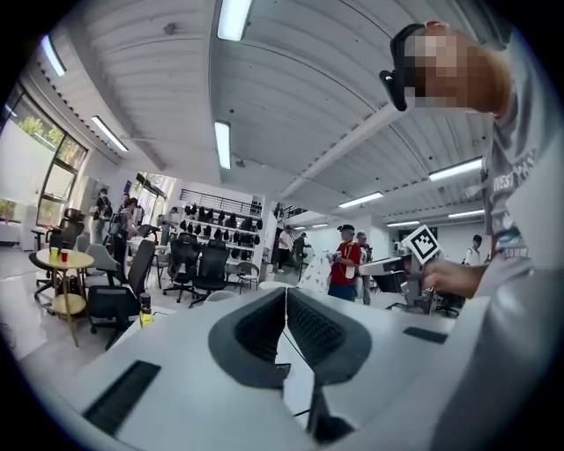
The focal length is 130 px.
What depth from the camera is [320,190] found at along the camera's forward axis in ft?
11.56

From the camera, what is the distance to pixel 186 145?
2.14 metres

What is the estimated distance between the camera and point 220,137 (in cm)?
156.8

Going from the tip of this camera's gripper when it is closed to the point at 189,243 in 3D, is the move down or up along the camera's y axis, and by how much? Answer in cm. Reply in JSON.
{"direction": "down", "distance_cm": 25.7}

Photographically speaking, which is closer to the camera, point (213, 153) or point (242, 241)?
point (213, 153)

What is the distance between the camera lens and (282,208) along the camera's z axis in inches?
216.63

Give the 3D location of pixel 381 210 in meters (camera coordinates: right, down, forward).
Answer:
(3.358, -0.453, 3.963)

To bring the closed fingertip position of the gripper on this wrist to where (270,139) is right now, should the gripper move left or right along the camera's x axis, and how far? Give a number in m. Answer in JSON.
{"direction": "left", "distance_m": 0.226}

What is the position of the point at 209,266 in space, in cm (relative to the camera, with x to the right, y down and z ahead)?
(-134.6, 77.3, 218.6)

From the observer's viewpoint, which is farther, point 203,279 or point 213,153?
point 213,153

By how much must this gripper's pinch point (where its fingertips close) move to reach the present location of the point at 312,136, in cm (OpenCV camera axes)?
(43.8, -140.4, 168.8)

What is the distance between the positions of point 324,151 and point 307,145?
317mm

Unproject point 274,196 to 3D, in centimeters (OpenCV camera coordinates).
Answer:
(-27.9, -87.8, 421.2)

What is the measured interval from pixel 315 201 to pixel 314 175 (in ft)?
5.70

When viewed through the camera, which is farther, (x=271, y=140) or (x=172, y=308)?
(x=271, y=140)

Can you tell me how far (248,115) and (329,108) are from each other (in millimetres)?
1098

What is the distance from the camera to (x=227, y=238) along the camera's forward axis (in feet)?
10.03

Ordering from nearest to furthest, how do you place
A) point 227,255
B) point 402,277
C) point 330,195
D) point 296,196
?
1. point 402,277
2. point 227,255
3. point 330,195
4. point 296,196

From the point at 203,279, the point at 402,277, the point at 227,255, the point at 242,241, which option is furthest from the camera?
the point at 242,241

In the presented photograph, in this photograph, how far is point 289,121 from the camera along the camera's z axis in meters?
1.59

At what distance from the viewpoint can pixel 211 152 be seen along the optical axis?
2.37 m

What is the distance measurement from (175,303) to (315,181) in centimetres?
369.6

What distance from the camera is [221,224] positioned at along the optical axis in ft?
10.49

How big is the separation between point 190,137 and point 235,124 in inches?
39.76

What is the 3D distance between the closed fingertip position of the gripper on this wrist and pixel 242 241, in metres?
3.32

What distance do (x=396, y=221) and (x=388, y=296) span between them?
256.8 cm

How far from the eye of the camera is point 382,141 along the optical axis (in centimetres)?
150.9
